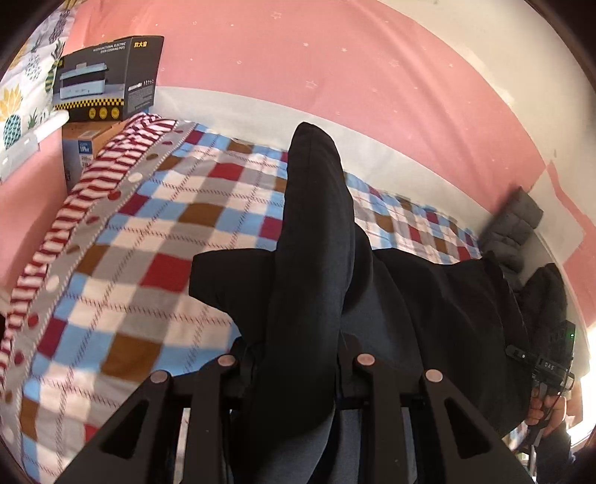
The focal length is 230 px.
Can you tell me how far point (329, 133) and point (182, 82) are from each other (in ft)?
1.635

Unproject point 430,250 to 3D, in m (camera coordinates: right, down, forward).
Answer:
(0.464, -0.018, 0.691)

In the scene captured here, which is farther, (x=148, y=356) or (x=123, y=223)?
(x=123, y=223)

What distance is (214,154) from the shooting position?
0.530 m

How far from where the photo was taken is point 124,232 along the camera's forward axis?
317mm

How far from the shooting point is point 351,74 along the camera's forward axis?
19.43 inches

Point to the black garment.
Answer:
[313,238]

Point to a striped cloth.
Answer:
(93, 175)

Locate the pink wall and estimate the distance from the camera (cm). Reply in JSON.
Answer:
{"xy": [335, 67], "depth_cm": 48.0}

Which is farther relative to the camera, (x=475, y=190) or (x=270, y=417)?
(x=475, y=190)

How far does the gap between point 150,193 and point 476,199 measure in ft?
3.882

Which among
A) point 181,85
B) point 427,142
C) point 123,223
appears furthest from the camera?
point 427,142

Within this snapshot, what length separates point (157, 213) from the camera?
0.371 meters

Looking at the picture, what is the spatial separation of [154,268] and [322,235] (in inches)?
11.93

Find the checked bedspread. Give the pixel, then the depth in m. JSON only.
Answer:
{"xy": [160, 238], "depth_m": 0.345}

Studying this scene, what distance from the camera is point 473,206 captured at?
800 mm

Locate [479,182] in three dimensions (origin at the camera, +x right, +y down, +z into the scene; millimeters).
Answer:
(788, -312, 708)

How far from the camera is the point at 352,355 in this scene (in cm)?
9.0

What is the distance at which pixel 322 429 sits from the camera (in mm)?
78

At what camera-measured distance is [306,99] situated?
561 mm

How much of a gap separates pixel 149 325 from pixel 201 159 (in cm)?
41.4

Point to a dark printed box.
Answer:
[108,78]
